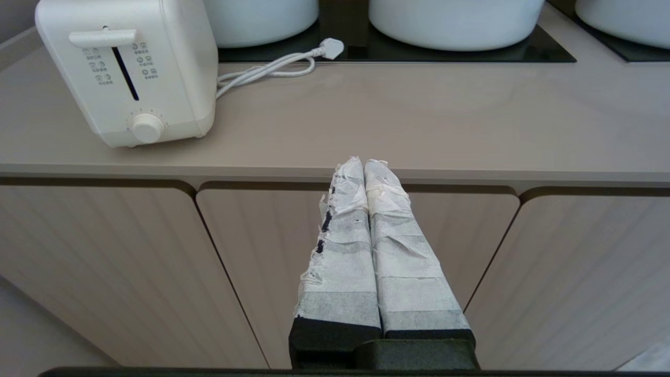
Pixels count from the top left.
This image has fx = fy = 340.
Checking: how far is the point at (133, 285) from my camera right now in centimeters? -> Around 60.7 centimeters.
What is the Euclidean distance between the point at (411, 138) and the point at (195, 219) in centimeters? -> approx 30.6 centimeters
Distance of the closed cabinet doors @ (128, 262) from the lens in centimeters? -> About 55.4 centimeters from the camera.
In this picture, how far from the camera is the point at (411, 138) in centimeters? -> About 43.9 centimeters.
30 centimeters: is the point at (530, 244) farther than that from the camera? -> Yep
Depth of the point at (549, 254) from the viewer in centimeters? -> The point at (549, 254) sits about 49.6 centimeters away.
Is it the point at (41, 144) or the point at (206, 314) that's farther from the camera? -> It's the point at (206, 314).
